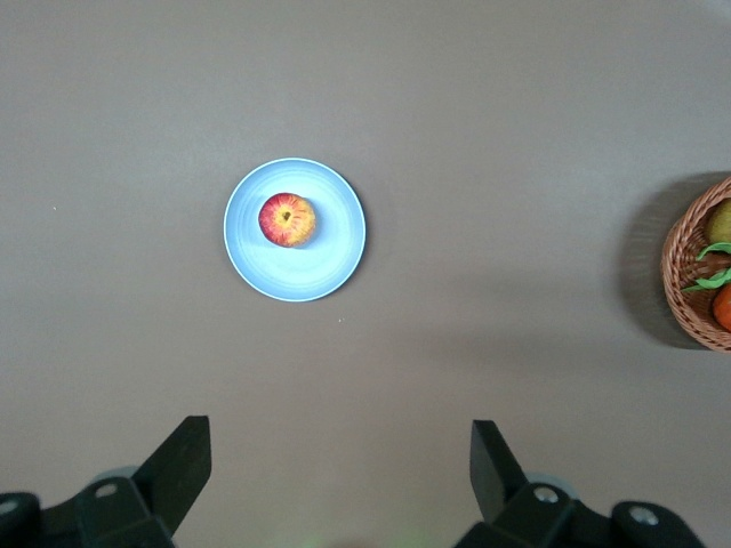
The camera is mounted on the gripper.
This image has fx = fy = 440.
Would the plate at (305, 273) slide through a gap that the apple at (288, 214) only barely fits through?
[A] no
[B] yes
[A]
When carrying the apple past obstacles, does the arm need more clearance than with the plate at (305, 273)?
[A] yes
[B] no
[B]
